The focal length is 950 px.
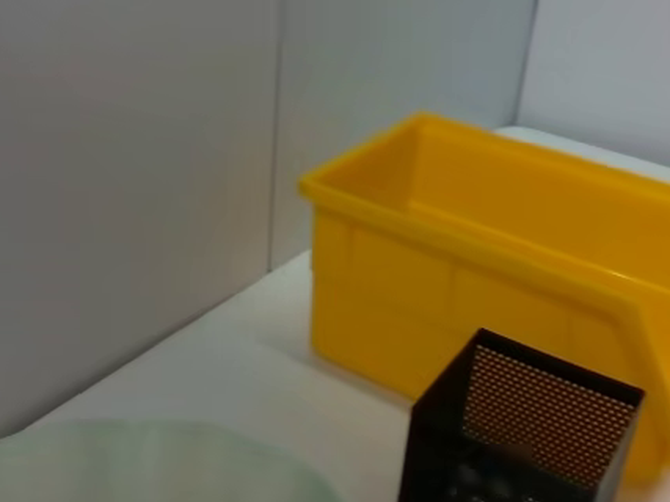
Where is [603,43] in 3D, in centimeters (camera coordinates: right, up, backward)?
(24.3, 19.0, -89.0)

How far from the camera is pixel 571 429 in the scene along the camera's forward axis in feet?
1.37

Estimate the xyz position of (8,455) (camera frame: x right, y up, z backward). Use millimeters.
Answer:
(-140, -88, -407)

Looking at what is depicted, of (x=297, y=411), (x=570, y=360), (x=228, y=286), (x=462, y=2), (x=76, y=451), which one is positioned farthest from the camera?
(x=462, y=2)

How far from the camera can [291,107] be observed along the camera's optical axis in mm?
613

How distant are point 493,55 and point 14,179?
1.748 feet

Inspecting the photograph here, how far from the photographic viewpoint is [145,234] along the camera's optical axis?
1.742ft

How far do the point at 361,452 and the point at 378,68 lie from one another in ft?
0.99

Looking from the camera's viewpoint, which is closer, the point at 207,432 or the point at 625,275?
the point at 207,432

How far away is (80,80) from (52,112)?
0.02 meters

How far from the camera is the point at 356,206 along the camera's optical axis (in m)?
0.50

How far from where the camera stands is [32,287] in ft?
1.55

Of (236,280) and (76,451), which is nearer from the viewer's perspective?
(76,451)

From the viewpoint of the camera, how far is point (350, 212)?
502 millimetres

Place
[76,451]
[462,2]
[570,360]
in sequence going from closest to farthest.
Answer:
[76,451] → [570,360] → [462,2]

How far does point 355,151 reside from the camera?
552 millimetres

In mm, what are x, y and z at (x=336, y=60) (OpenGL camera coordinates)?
(1, 128, -641)

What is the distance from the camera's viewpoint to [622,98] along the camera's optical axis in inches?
35.51

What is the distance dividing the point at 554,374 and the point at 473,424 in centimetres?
5.2

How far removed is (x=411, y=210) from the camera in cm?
63.2

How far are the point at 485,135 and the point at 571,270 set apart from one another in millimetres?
96

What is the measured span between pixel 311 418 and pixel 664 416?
180 millimetres

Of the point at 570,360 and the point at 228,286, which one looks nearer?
the point at 570,360
